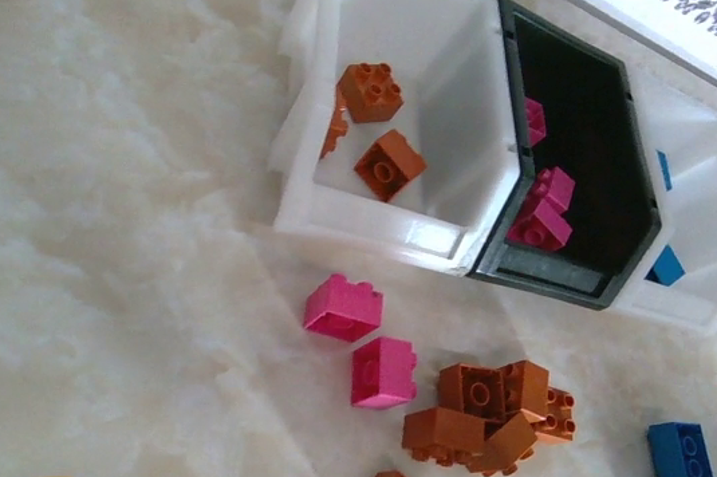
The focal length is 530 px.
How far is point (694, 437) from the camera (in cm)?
37.8
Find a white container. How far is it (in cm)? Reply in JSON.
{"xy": [437, 38], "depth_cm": 35.8}
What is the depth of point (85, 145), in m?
0.27
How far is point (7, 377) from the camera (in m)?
0.22
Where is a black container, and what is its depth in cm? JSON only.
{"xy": [576, 81], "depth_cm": 38.8}
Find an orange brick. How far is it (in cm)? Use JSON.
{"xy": [369, 87], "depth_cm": 33.5}
